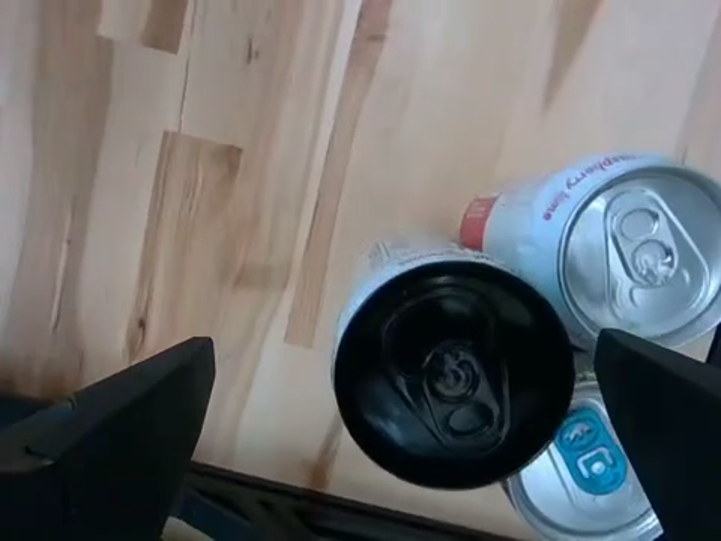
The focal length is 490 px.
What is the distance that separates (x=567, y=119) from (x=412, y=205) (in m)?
0.090

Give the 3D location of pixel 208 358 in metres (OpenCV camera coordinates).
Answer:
(-0.032, 0.019, 0.102)

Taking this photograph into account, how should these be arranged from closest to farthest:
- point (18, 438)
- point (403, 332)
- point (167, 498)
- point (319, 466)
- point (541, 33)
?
point (18, 438) → point (167, 498) → point (403, 332) → point (541, 33) → point (319, 466)

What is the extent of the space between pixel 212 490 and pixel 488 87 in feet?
0.853

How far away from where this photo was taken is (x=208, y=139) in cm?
25.6

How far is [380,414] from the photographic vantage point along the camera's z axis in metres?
0.113

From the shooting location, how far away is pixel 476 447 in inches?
4.42

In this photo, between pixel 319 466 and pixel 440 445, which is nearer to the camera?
pixel 440 445

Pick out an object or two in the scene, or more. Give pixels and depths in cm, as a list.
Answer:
- silver-topped can [619, 247]: 14.0 cm
- black-topped can [451, 368]: 11.2 cm
- blue-tabbed can [586, 469]: 13.6 cm

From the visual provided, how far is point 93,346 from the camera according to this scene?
27.0 cm

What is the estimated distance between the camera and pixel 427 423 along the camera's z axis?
113 mm

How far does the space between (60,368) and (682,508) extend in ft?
0.968

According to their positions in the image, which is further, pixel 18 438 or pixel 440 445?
pixel 440 445

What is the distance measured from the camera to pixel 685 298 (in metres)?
0.139

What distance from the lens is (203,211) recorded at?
260 mm

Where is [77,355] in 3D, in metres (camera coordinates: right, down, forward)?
(-0.161, 0.048, 0.271)

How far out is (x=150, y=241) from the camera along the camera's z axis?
0.262 m
